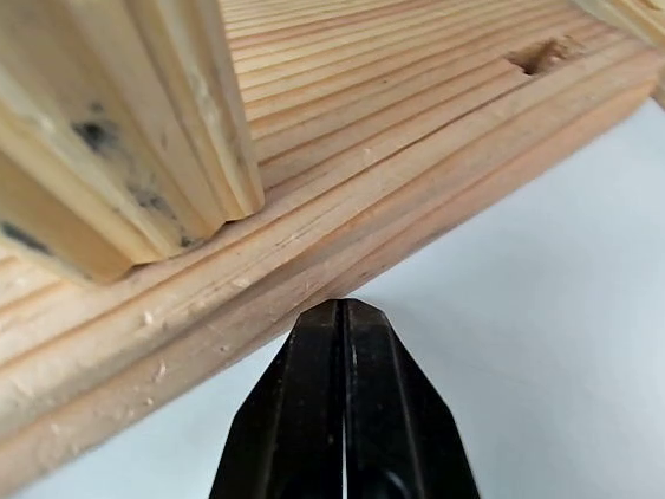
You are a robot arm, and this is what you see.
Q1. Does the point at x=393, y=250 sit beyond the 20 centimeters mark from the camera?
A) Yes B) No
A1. B

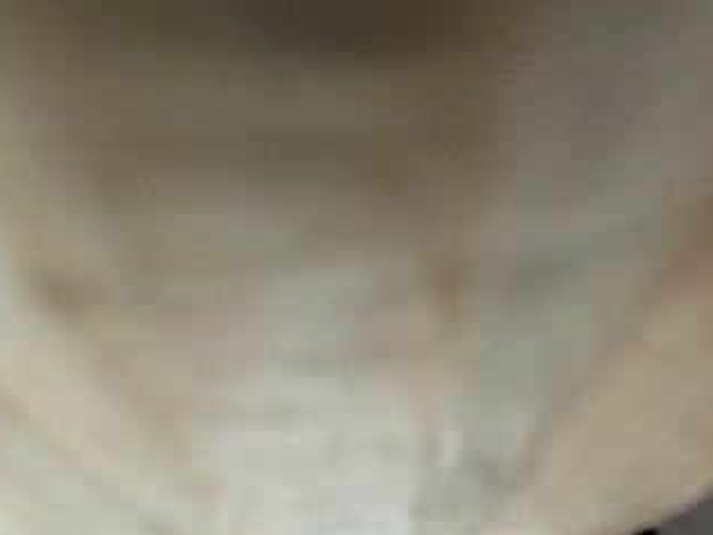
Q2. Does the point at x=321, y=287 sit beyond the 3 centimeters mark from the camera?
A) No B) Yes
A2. B

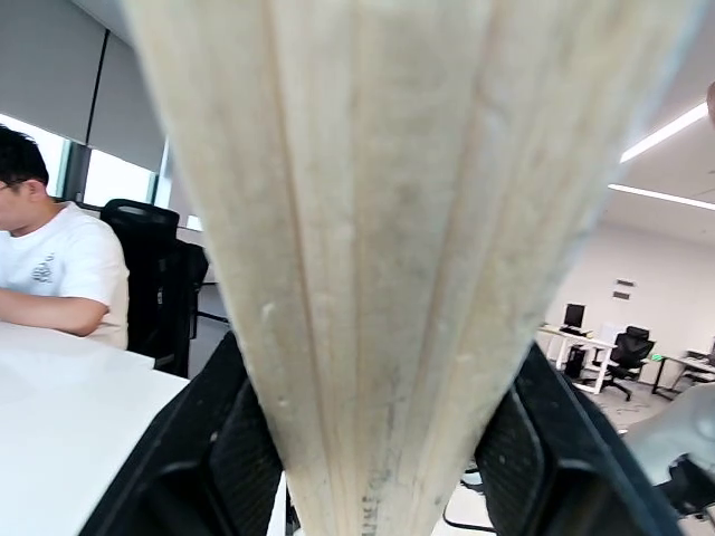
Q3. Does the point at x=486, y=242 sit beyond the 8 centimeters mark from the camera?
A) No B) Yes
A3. A

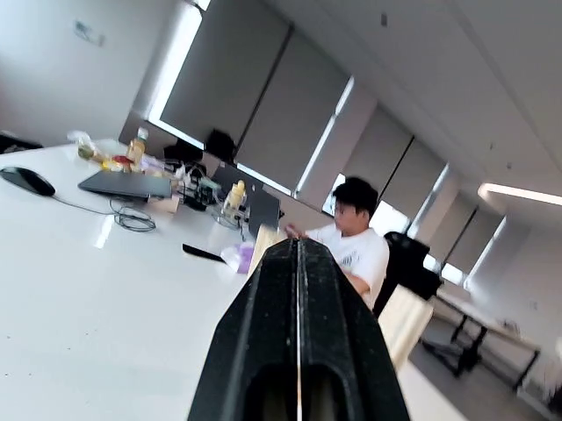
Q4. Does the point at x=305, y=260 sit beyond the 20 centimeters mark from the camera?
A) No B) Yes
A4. A

